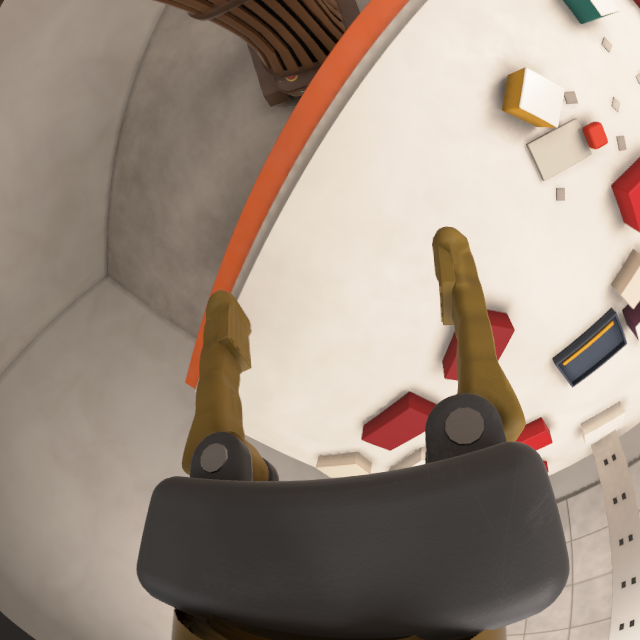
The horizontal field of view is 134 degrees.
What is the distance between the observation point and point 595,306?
0.34 metres

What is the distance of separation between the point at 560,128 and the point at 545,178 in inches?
3.31

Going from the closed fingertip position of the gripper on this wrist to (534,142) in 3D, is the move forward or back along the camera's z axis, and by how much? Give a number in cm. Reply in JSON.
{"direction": "forward", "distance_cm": 9.8}

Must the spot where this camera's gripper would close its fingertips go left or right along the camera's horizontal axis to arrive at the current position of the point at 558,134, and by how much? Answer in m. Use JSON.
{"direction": "right", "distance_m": 0.323}

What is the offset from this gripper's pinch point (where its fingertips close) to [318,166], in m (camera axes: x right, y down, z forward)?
(-0.009, -0.198, 0.212)

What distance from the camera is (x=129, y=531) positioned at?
0.94m

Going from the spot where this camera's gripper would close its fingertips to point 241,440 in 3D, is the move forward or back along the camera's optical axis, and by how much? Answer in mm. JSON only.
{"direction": "back", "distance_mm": 59}

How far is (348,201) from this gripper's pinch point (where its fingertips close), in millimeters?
283

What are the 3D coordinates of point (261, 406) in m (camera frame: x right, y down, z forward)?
(-0.173, 0.256, 0.769)

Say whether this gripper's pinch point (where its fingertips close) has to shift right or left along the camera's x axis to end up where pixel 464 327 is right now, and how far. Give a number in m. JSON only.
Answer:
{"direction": "right", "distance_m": 0.037}

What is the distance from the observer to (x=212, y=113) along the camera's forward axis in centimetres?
99.1

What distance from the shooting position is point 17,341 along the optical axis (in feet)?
3.34

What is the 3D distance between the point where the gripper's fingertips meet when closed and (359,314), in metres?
0.36

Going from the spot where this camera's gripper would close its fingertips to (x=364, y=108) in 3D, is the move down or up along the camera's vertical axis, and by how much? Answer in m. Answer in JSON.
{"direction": "up", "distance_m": 0.259}

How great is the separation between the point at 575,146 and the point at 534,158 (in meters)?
0.08

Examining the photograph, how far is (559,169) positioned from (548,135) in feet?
0.17

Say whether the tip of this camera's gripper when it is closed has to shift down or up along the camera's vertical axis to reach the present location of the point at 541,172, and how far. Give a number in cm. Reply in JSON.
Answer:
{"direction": "up", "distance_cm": 18.7}

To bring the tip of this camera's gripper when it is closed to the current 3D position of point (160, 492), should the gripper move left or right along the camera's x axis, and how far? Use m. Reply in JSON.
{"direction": "left", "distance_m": 0.043}

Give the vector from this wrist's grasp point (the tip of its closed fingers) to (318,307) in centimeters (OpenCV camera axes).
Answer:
(-0.9, -0.3, 36.6)

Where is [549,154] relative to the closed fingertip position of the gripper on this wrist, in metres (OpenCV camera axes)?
(0.312, -0.210, 0.098)
